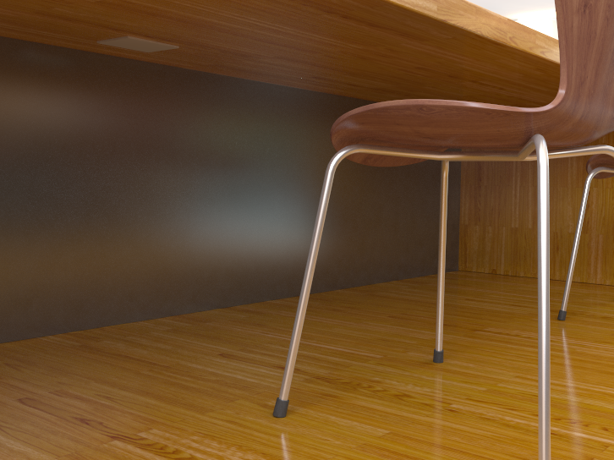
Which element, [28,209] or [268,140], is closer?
[28,209]

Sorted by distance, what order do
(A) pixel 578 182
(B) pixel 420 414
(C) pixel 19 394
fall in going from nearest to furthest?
(B) pixel 420 414 → (C) pixel 19 394 → (A) pixel 578 182

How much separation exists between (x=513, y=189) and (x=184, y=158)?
1.31 meters

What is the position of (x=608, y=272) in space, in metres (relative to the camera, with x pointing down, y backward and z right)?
(0.14, -2.36, 0.96)

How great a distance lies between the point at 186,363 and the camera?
1.27 m

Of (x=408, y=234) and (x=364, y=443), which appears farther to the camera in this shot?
(x=408, y=234)

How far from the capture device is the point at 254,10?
3.59 feet

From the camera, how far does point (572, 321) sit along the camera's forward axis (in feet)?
5.62

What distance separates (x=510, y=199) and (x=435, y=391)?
1579mm

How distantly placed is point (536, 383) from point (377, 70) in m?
0.78

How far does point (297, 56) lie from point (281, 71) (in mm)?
214

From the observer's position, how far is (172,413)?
3.26 ft

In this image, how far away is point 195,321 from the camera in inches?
64.6

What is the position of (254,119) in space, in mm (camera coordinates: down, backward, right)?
(-275, -1865, -129)

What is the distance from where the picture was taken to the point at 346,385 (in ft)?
3.76

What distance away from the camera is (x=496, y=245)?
2.61m

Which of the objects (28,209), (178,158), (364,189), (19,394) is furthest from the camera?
(364,189)

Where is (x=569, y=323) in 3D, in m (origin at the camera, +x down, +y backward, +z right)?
(0.21, -1.69, 0.60)

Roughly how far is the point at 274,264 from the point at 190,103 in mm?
485

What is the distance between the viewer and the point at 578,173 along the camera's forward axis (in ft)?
7.91

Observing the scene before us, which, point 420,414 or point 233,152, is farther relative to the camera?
point 233,152

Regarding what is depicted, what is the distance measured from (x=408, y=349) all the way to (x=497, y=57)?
0.59 meters

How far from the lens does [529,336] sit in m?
1.53
